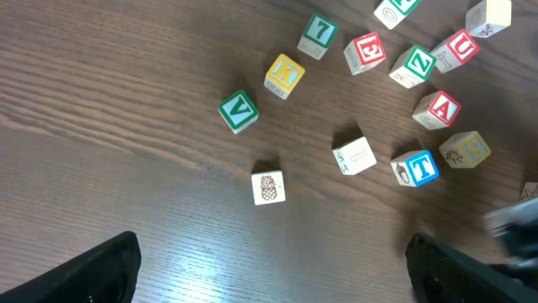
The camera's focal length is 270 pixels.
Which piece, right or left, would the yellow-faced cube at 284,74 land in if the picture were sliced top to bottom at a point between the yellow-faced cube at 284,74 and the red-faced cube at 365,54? Left
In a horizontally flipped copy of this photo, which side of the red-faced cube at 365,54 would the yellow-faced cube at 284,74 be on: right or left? Right
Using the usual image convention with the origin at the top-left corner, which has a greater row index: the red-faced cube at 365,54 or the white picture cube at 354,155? The white picture cube
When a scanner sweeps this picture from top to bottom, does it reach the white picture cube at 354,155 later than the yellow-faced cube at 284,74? Yes
